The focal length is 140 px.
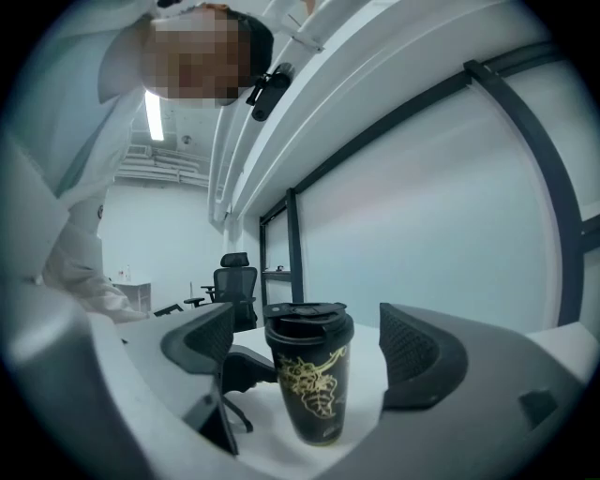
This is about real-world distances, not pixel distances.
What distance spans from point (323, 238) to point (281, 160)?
2.306 ft

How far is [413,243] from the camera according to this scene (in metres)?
0.572

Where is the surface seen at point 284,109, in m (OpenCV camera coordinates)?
(-0.119, -0.887, 0.790)

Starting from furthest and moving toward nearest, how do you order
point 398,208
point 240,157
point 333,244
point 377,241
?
point 240,157 > point 333,244 > point 377,241 > point 398,208

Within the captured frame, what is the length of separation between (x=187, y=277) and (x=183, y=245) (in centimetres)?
62.5

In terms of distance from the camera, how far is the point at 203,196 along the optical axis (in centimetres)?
266.8

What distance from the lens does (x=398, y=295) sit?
1.988 ft

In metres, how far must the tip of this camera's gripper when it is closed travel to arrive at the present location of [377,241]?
0.760

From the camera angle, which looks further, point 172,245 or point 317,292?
point 172,245

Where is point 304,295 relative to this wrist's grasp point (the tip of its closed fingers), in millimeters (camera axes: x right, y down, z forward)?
(31, 490, 1139)

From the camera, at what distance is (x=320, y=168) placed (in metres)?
1.105

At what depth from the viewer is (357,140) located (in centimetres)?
80.5

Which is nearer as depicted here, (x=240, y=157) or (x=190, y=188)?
(x=240, y=157)

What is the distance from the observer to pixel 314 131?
0.764 meters

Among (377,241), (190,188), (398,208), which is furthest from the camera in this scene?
(190,188)

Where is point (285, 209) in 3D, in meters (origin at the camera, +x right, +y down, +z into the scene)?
(-0.183, -0.306, 1.582)

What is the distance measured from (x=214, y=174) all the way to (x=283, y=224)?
0.960 meters

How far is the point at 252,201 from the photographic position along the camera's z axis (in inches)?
65.13

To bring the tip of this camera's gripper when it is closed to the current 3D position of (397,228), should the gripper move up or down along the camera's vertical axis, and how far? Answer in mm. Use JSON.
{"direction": "up", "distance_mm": 95}

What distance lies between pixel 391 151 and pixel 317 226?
75.0 centimetres

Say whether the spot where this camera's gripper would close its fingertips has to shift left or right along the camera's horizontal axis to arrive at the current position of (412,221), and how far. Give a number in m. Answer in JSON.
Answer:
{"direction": "right", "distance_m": 0.541}

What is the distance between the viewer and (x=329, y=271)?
1.023m

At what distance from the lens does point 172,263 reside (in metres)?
2.123

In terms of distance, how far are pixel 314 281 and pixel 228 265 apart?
3.314 ft

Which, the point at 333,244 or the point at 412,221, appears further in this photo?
the point at 333,244

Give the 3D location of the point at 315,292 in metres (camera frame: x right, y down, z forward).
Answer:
(0.115, 0.462, 1.135)

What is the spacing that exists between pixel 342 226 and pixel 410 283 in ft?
1.770
